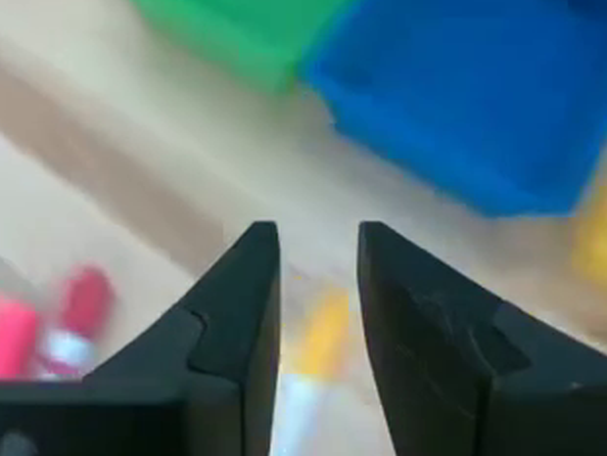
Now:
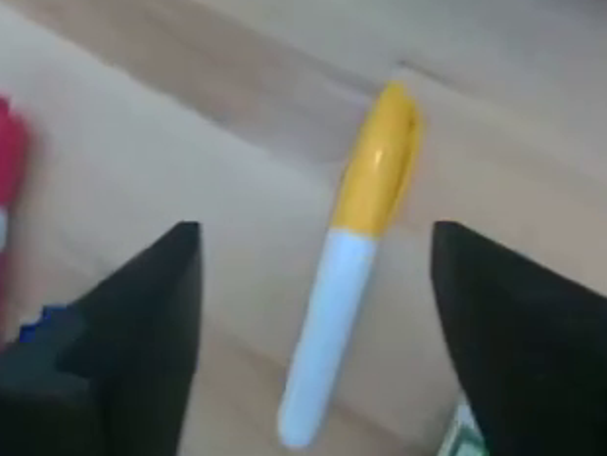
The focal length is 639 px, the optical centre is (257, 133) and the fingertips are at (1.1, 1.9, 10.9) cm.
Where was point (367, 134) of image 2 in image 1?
[321, 318]
